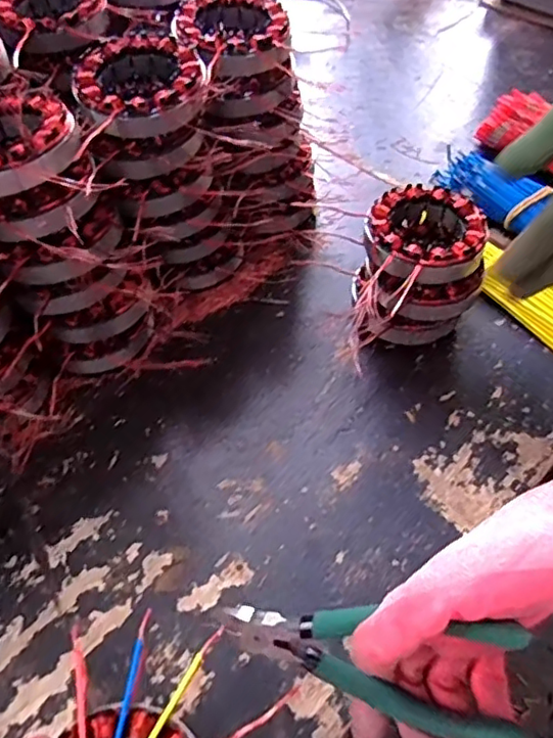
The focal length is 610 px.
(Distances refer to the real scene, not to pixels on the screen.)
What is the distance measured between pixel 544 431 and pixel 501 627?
0.195m

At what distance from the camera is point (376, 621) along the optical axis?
0.279 metres

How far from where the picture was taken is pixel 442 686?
0.331m

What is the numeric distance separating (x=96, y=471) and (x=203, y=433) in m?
0.077

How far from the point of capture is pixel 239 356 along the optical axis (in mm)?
489

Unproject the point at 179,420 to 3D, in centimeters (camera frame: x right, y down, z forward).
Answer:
(-7.1, 3.6, 45.6)

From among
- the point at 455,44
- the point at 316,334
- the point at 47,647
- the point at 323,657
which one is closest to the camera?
the point at 323,657

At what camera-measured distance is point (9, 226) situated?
14.60 inches

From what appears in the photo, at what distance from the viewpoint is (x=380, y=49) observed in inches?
30.28

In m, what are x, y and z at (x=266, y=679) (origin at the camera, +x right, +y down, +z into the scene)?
(-0.005, 0.166, 0.355)

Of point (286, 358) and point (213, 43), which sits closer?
point (213, 43)

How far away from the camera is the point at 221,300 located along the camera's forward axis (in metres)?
0.522

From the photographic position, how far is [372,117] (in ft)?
2.198

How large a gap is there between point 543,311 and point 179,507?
31.7cm

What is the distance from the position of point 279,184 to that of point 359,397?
0.201 meters

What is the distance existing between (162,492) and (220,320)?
15.1cm

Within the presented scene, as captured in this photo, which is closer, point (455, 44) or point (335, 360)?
point (335, 360)

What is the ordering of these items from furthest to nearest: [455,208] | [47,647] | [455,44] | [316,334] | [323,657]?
[455,44] → [316,334] → [455,208] → [47,647] → [323,657]

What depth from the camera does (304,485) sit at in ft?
1.385

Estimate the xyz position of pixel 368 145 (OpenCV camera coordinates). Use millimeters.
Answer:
(100, -242, 639)

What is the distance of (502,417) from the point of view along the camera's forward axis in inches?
17.53

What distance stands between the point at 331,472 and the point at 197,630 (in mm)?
127
